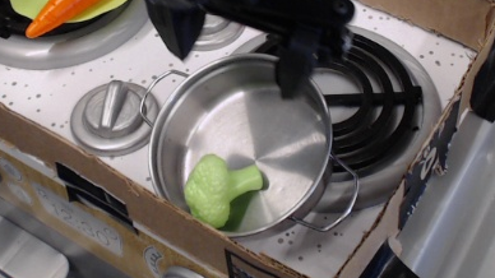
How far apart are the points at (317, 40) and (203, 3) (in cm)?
5.4
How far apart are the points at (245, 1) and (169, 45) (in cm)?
7.1
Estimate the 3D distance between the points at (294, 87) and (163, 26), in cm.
6.5
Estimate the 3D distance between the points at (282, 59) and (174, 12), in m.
0.05
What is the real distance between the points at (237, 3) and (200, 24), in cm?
7.3
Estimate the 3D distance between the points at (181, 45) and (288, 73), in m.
0.06
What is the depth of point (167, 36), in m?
0.36
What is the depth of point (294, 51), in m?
0.32
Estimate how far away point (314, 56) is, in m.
0.32
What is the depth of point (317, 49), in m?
0.32
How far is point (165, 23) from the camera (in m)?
0.35
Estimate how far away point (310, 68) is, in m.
0.32
